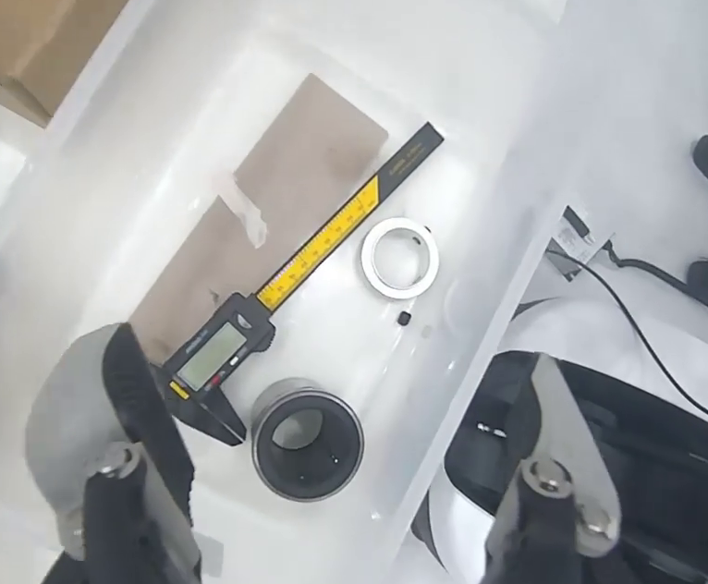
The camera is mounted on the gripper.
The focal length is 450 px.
(1) Can you tell how much farther the camera is from the surface at (426, 292) than from the surface at (30, 347)? No need to be exact.
Solution: 8 cm
(2) The surface at (588, 201) or the surface at (259, 365): which one is nearer the camera?
Solution: the surface at (259, 365)
(3) What's the distance from my viewpoint to the surface at (294, 270)? No need to be exact.
Solution: 26 cm
(4) What's the straight distance from the surface at (294, 270) over to the surface at (588, 201)? No need to be exact.
Solution: 110 cm
(5) Find how much deeper the surface at (404, 91) is than the surface at (59, 341) in this image. No need to be exact.
Solution: 7 cm
